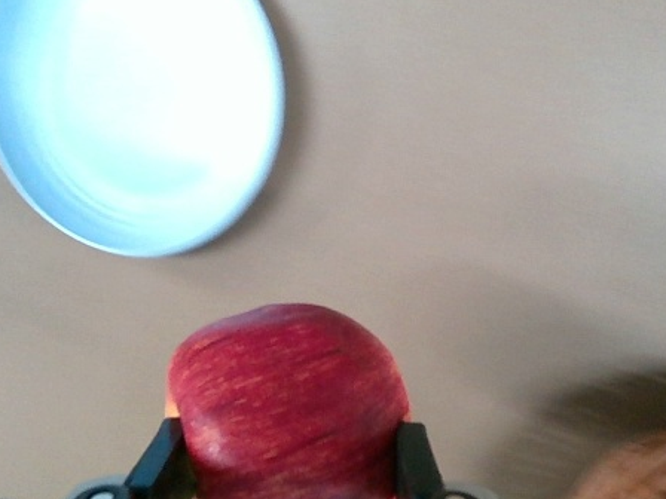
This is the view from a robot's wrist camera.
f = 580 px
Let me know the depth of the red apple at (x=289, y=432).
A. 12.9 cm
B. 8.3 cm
A

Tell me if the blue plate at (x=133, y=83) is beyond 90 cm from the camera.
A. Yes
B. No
B

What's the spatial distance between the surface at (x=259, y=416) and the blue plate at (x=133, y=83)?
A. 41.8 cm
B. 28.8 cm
B

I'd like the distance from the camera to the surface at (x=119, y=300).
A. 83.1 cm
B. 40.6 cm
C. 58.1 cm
B

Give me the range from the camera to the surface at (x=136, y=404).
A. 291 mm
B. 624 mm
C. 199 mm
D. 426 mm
D

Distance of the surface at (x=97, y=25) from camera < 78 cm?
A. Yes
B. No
A

